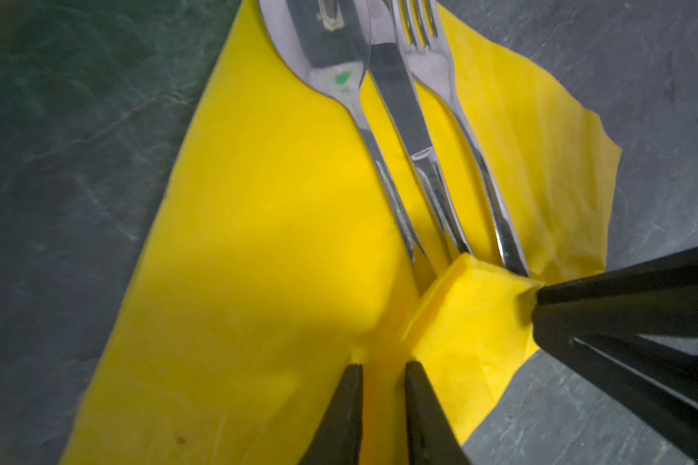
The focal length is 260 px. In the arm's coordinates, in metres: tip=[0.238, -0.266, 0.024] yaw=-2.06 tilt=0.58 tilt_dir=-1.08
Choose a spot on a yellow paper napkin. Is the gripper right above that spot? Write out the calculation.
Yellow paper napkin: at (251, 227)
Where the gripper would land: (370, 371)
Gap right in the image ≈ -0.041 m
Gap up in the image ≈ 0.052 m
Image right, in the arm's axes = (cos(yaw), sin(yaw)) = (cos(-2.06), sin(-2.06)) = (-0.470, -0.883)
Image up, in the arm's axes = (-sin(yaw), cos(yaw)) = (0.883, -0.470)
Move = gap right * image right + gap up * image up = -0.041 * (-0.470, -0.883) + 0.052 * (0.883, -0.470) = (0.065, 0.012) m
Goal = tip + move = (0.238, -0.266) + (0.065, 0.012) = (0.303, -0.254) m
Length of the move = sqrt(0.065^2 + 0.012^2) = 0.066 m
Lined up (within 0.02 m)? 0.066 >= 0.02, so no
